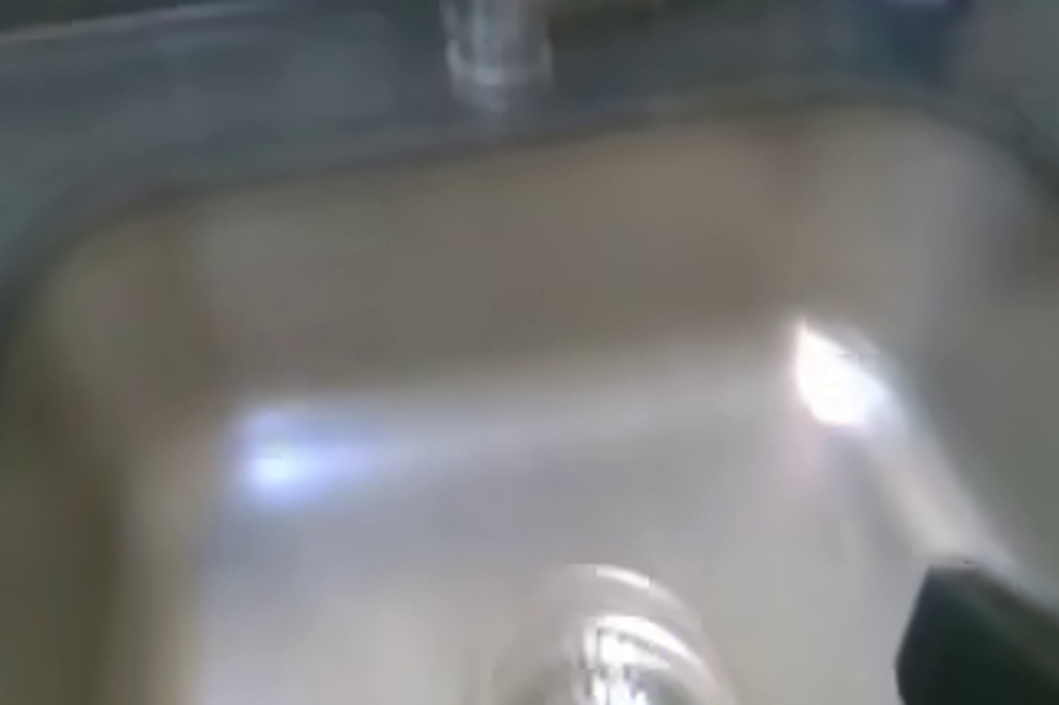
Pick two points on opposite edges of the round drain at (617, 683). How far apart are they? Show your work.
Real size ≈ 10.2 cm
Edge pixels: (477, 683), (719, 683)
Size in pixels = 719 - 477 = 242 px
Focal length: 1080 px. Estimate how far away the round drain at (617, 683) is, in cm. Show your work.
Distance from the camera = focal length · real size / size in pixels = 1080 · 10.2 / 242 = 45.5 cm
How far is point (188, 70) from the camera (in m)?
0.528
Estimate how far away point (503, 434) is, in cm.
54.5
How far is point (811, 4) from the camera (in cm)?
53.8
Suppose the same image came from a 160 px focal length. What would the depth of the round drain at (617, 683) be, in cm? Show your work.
Distance from the camera = focal length · real size / size in pixels = 160 · 10.2 / 242 = 6.7 cm
